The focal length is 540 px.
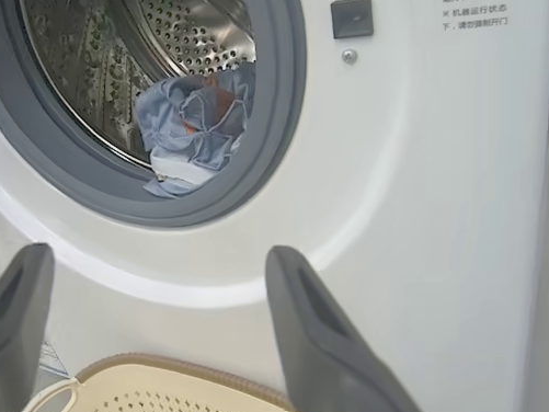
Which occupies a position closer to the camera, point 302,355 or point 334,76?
point 302,355

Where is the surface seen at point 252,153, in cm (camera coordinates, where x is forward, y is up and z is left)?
(40.4, 3.8, 1.8)

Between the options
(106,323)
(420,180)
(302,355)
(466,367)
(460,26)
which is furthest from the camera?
(106,323)

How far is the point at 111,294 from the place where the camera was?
1.792ft

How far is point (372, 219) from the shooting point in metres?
0.38

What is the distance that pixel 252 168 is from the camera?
413 mm

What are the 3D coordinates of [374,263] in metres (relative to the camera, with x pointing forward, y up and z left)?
(0.400, -0.040, -0.065)

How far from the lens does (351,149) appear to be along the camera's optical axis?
377mm

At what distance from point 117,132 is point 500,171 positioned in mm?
504

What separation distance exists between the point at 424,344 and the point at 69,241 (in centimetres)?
35.5

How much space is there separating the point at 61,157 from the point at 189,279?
0.18 m

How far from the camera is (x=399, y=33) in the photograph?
12.77 inches

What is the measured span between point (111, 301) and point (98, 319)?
0.155 feet

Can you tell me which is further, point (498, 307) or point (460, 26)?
point (498, 307)

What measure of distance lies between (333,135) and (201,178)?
14.5 cm

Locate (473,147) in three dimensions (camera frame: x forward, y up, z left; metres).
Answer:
(0.331, 0.032, -0.106)

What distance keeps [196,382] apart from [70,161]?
26.4cm

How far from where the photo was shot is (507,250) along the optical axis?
1.177 feet

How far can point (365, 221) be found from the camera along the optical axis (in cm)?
38.6

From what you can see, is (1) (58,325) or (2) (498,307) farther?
(1) (58,325)

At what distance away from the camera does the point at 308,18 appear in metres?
0.34

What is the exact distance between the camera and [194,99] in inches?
19.40

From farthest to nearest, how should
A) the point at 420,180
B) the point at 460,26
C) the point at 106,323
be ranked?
the point at 106,323 → the point at 420,180 → the point at 460,26
